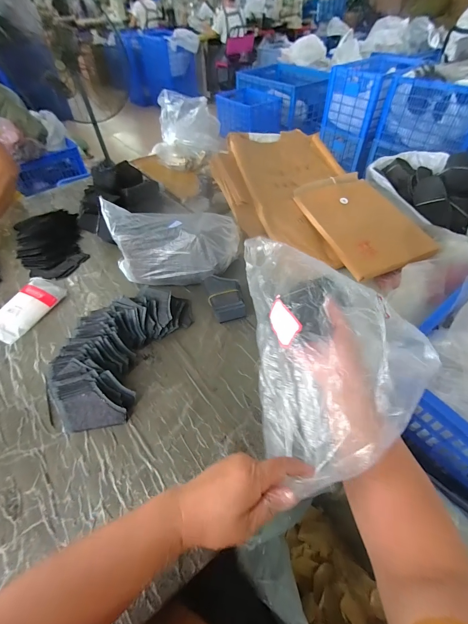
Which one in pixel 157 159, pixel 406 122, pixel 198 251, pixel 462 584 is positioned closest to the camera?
pixel 462 584

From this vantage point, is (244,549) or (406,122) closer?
(244,549)

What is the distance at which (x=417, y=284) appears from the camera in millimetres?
646

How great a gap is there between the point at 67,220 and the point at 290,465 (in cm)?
88.6

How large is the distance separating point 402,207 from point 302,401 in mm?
854

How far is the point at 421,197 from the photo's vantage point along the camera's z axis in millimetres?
862

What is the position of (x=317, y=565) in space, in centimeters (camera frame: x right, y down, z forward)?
(21.1, 64.2, 71.8)

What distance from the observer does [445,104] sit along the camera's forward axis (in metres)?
1.720

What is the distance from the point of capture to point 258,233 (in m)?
0.799

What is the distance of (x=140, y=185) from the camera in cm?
92.9

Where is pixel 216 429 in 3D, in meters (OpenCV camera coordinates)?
(-0.030, 0.202, 0.488)

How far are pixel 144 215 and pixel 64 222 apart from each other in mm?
308

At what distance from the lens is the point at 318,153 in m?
0.949

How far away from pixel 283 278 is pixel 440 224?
2.393ft

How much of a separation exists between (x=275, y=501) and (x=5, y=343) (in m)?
0.660

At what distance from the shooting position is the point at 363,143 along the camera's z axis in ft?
7.114

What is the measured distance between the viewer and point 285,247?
1.399ft

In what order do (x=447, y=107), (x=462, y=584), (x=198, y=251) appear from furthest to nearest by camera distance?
(x=447, y=107) > (x=198, y=251) > (x=462, y=584)

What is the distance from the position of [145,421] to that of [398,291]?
611 millimetres

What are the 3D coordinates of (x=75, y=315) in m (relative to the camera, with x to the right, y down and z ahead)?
(-0.376, 0.008, 0.673)

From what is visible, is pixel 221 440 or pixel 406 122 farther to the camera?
pixel 406 122

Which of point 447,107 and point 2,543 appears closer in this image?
point 2,543

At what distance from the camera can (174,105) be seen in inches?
38.16
